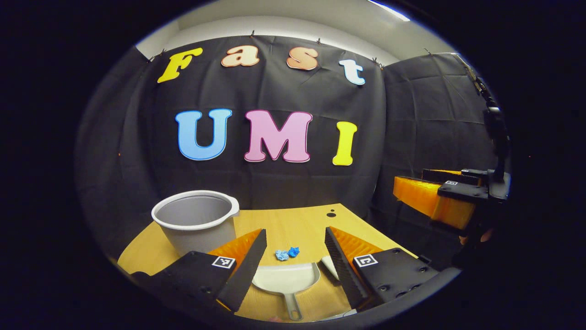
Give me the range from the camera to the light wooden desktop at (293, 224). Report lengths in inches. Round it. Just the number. 22
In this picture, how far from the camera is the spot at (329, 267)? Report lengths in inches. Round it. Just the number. 11
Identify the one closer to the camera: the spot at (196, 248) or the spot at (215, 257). spot at (215, 257)
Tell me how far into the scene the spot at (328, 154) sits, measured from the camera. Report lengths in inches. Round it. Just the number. 28
